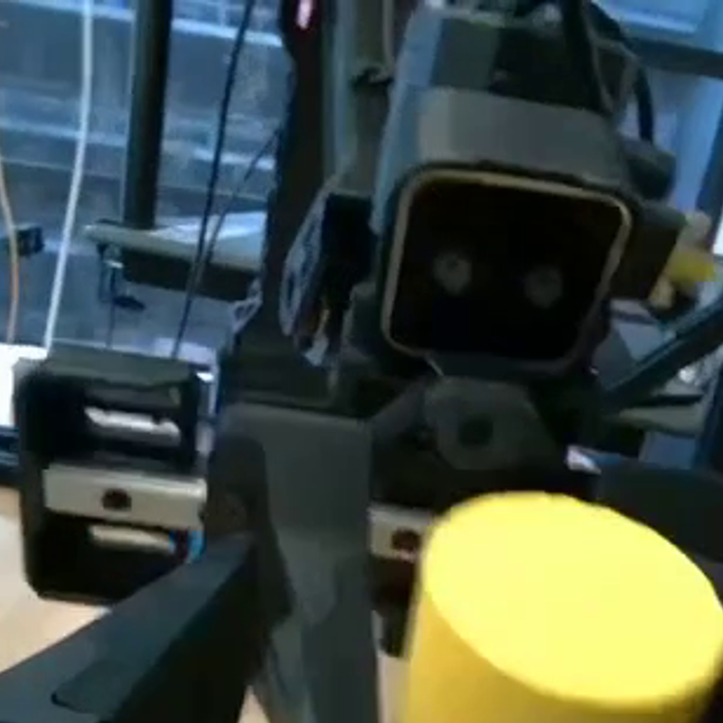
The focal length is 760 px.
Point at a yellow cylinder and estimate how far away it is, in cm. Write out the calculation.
Location: (569, 634)
Edges: (408, 658), (702, 706)
Size in pixels = sqrt((702 - 408)**2 + (706 - 658)**2) = 298 px
Real size ~ 2.9 cm
Distance from the camera = focal length * real size / size in pixels = 760 * 2.9 / 298 = 7.4 cm
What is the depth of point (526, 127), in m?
0.151
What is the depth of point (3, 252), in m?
2.226
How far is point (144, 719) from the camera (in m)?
0.061
